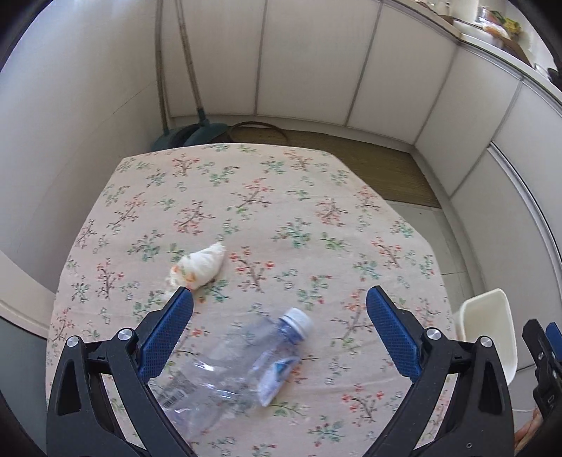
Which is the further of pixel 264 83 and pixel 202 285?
pixel 264 83

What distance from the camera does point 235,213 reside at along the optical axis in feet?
0.968

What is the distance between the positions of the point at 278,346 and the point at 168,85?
979 mm

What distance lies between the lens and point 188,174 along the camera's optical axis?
32.4cm

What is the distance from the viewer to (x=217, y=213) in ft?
0.955

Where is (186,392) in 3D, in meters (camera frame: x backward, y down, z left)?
(-0.165, 0.172, 0.100)

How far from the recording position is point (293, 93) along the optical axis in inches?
29.93

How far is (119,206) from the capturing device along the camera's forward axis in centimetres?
28.7

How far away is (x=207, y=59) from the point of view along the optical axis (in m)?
0.603

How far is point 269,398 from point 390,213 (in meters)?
0.349

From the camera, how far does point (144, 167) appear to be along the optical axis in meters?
0.333

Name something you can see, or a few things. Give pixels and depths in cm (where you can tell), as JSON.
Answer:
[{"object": "floral tablecloth", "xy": [267, 211], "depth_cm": 30.6}, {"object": "crumpled paper wad", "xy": [198, 267], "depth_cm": 22.5}, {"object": "crushed clear plastic bottle", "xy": [239, 366]}]

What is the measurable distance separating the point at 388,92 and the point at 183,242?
37.84 inches

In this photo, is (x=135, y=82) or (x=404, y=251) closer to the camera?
(x=404, y=251)

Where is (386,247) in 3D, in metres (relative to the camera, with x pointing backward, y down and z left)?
(-0.306, 0.026, -0.162)

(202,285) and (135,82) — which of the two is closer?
(202,285)

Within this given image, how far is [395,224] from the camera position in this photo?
0.348 metres

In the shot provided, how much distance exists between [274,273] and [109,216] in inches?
11.24
